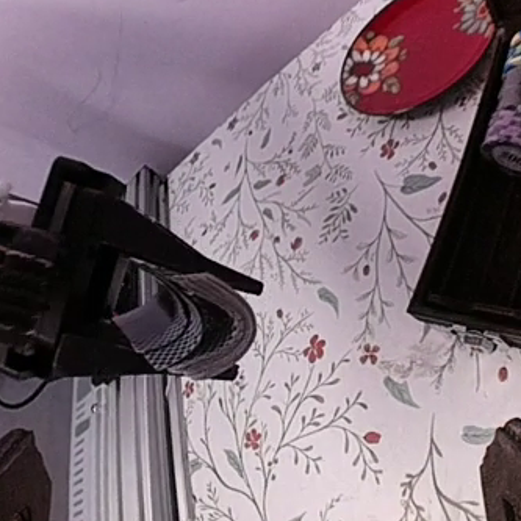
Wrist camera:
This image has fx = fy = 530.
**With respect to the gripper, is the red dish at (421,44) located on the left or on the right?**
right

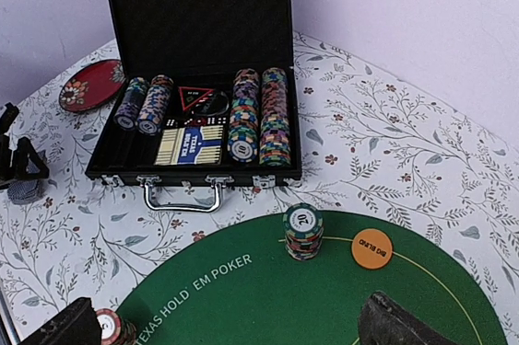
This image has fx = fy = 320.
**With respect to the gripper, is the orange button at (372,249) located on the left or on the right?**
right

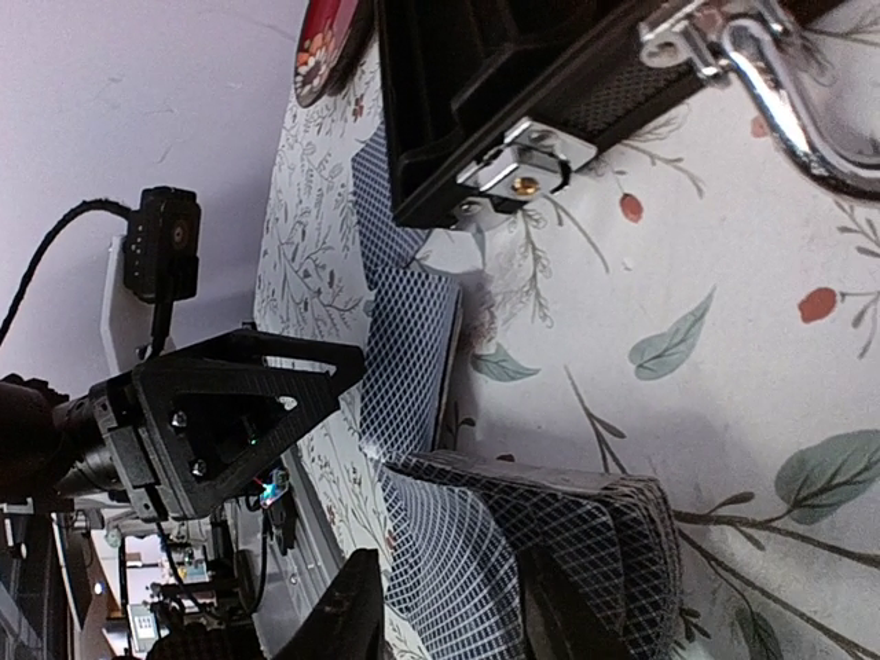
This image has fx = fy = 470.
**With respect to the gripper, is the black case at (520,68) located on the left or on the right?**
right

